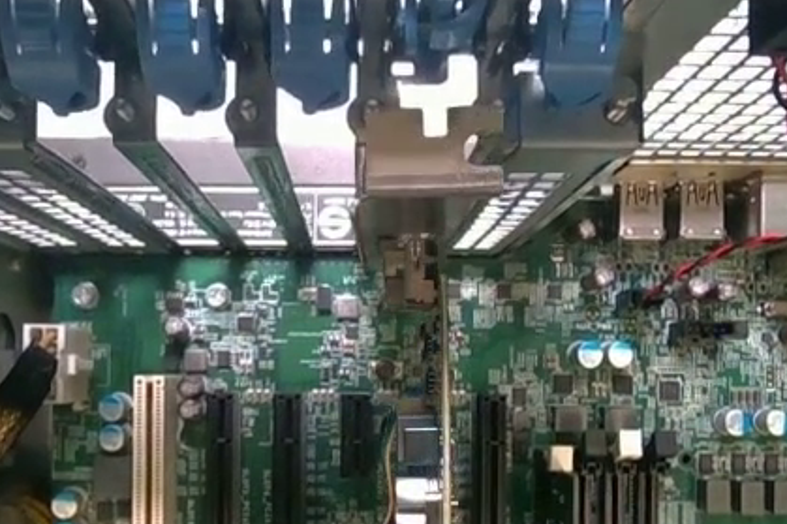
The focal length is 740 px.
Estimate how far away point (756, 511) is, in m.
0.22
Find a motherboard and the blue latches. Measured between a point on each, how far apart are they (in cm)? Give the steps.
Motherboard: pixel (299, 335), depth ≈ 23.2 cm
Blue latches: pixel (186, 44), depth ≈ 10.9 cm
Difference across the image ≈ 3.9 cm
Depth difference = 23.2 - 10.9 = 12.3 cm
Straight-line distance = √(difference across the image² + depth difference²) = √(3.9² + 12.3²) = 12.9 cm
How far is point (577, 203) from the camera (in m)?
0.22
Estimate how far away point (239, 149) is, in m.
0.13
